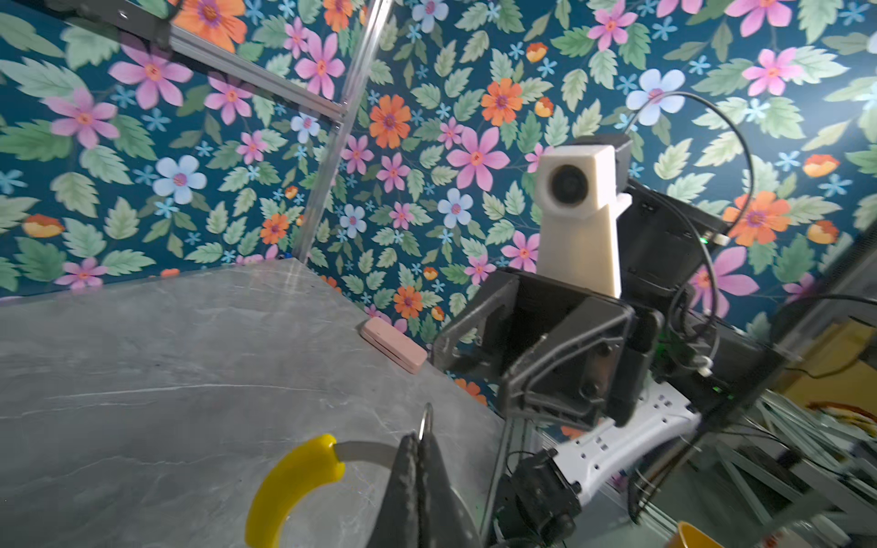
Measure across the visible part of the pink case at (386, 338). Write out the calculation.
Physical span ≈ 16.1 cm
Opposite edges: (365, 322), (421, 364)
Span in the image = √((421 − 365)² + (364 − 322)²) = 70 px
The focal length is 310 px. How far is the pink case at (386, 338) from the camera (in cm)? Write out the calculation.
Distance from the camera = focal length × physical span / span in the image = 310 × 16.1 / 70 = 71.3 cm
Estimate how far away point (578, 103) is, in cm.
61.0
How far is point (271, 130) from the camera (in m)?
0.679
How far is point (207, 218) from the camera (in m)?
0.657
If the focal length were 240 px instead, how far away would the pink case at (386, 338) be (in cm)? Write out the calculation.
Distance from the camera = focal length × physical span / span in the image = 240 × 16.1 / 70 = 55.2 cm
